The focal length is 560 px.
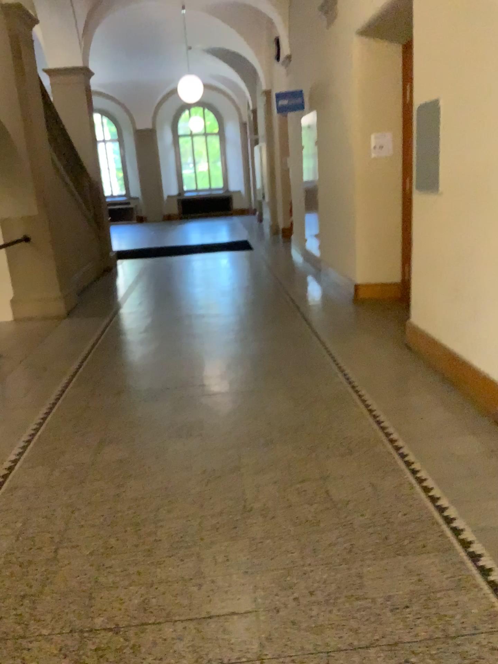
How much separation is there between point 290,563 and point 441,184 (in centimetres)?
265

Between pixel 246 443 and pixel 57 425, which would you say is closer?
pixel 246 443

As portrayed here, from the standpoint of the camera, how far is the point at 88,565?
2.20 m

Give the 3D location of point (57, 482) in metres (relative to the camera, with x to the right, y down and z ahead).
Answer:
(-0.97, 0.80, 2.84)

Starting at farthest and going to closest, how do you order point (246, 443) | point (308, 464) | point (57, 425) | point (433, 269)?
point (433, 269)
point (57, 425)
point (246, 443)
point (308, 464)

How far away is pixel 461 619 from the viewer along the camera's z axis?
1.82m

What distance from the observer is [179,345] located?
16.2ft

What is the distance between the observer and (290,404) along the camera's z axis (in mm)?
3598

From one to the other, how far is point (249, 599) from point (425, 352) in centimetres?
266

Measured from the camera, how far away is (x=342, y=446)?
3.01m

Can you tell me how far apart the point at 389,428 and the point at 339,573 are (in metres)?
1.23

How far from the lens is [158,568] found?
7.09 feet

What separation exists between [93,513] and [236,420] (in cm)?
112

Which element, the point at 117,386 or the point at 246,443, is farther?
the point at 117,386

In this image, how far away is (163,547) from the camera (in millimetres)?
2279

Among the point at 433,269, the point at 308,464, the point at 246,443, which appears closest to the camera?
the point at 308,464

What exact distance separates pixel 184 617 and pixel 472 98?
118 inches

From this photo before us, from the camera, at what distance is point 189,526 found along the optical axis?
240cm

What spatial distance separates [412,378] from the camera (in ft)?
12.7

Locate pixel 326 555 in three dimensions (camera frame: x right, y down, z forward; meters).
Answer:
(0.31, 0.90, 2.17)

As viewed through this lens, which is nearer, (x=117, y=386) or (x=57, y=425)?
(x=57, y=425)

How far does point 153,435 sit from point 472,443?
1778 millimetres

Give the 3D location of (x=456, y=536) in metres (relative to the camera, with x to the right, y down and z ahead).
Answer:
(0.83, 0.84, 2.22)
